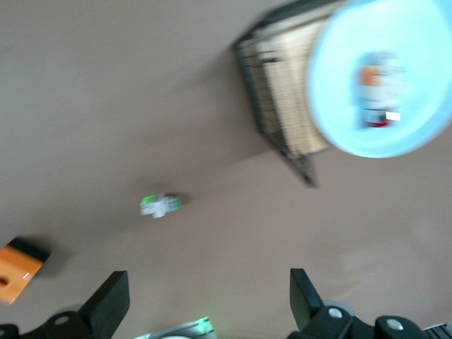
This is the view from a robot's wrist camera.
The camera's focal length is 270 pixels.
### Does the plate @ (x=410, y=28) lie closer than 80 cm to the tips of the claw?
Yes.

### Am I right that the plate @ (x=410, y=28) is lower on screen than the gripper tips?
No.

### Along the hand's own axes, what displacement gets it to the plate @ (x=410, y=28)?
Right: 21.0 cm, up: 20.8 cm and forward: 15.3 cm.

